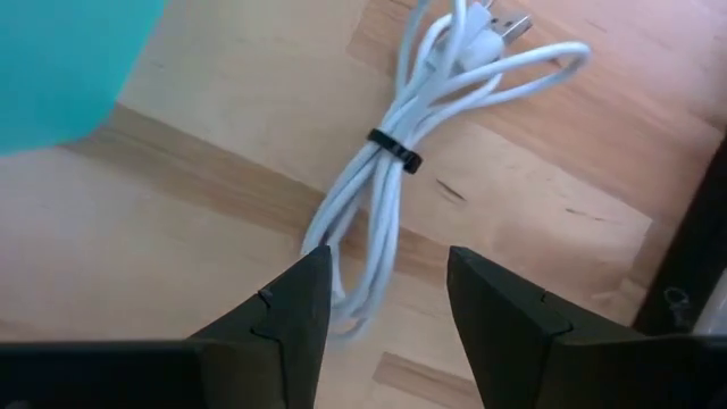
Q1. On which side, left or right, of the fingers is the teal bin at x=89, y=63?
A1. left

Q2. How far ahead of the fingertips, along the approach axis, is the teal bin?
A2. 16 mm

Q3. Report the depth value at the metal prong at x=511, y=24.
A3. 126 mm

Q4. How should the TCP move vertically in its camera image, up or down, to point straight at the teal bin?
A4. up

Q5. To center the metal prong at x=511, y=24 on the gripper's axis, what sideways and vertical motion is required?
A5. 41 mm right; 69 mm up

